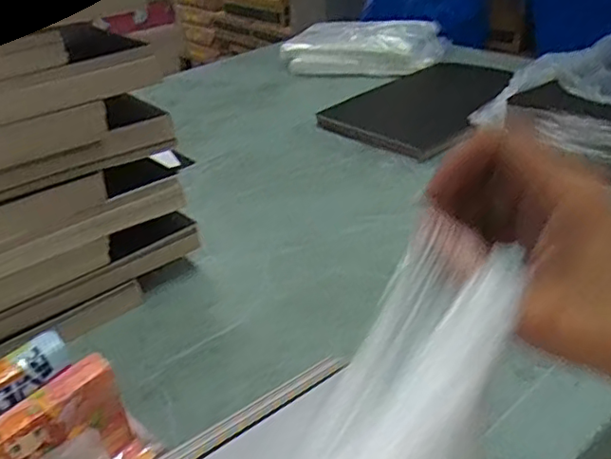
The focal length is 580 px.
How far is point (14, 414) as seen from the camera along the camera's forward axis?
0.402m

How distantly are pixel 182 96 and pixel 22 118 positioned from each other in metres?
0.804

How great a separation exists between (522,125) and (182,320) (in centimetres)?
59.7

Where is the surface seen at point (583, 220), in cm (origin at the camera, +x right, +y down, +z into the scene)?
(10.2, -0.3, 21.4)

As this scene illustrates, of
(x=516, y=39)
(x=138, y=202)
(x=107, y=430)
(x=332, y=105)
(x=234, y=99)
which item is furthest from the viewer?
(x=516, y=39)

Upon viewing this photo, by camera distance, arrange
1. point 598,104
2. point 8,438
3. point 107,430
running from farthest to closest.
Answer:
point 598,104 > point 107,430 > point 8,438

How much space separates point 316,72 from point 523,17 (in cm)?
84.6

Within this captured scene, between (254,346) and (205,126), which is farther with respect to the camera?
(205,126)

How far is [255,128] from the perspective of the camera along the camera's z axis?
114.1 cm

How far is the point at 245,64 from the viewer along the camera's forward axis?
1.448 m

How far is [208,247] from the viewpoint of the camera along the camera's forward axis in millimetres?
799

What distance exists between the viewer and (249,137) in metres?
1.115

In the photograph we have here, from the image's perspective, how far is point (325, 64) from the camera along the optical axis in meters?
1.325

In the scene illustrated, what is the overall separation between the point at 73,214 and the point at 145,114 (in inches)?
5.07

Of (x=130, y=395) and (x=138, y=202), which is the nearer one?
(x=130, y=395)

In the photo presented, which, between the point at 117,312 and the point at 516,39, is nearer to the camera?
the point at 117,312

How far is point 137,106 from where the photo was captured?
60.5cm

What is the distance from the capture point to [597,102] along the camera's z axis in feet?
2.754

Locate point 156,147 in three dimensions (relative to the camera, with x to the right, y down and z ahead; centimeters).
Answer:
(-16.0, -8.8, 62.4)

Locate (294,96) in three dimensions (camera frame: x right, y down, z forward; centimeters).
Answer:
(-2.3, -28.2, 123.3)

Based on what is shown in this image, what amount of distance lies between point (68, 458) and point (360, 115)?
84.9cm

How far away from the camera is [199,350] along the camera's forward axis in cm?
61.1

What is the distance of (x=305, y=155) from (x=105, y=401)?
0.665m
